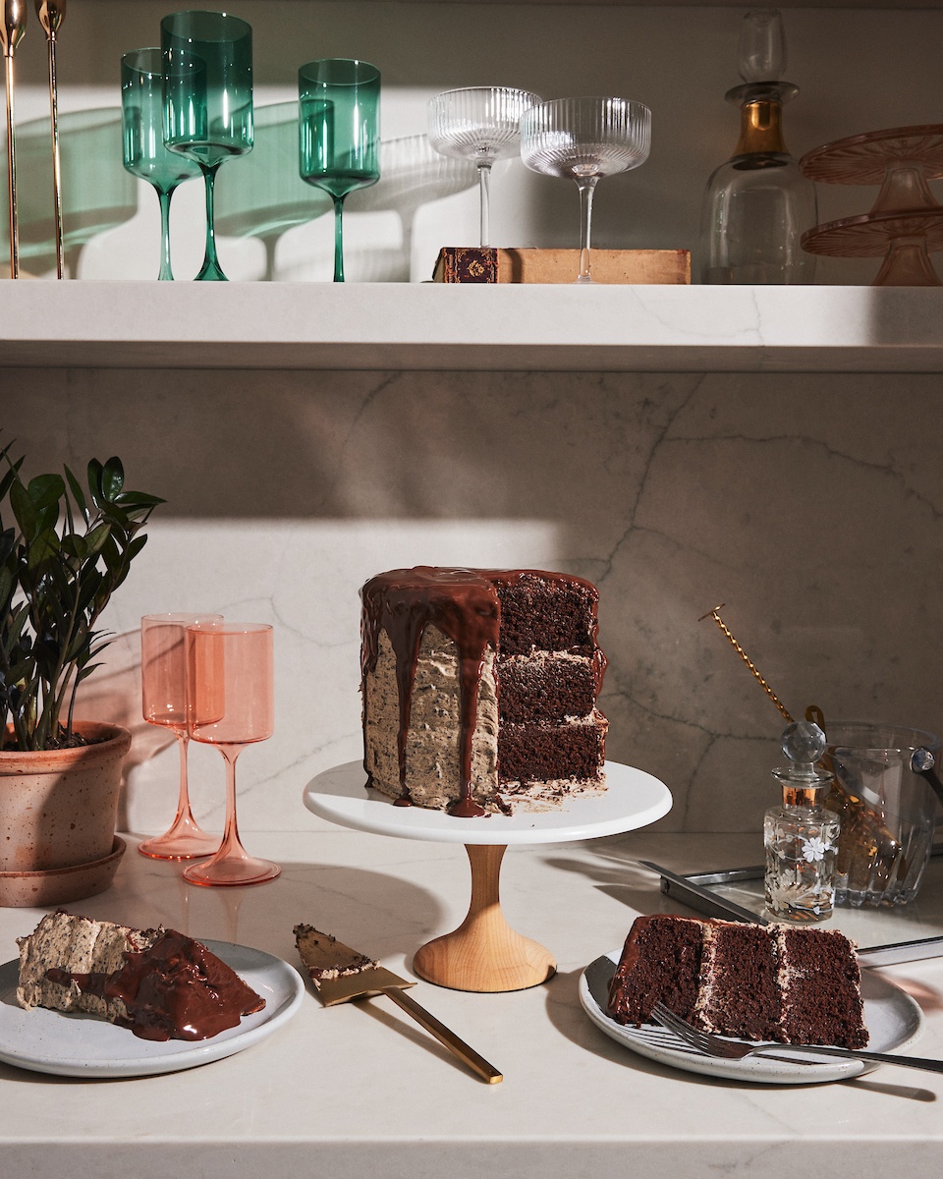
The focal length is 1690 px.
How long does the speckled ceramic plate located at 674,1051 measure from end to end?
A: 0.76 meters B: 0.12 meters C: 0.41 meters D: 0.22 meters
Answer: D: 0.22 meters
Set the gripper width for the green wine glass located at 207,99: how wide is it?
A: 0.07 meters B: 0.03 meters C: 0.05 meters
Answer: A: 0.07 meters
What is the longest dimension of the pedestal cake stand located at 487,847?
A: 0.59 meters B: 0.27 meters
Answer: B: 0.27 meters
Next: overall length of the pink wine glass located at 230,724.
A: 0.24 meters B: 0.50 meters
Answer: A: 0.24 meters
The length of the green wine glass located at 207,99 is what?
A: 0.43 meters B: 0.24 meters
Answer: B: 0.24 meters
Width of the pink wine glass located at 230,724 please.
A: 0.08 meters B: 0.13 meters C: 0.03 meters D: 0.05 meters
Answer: A: 0.08 meters
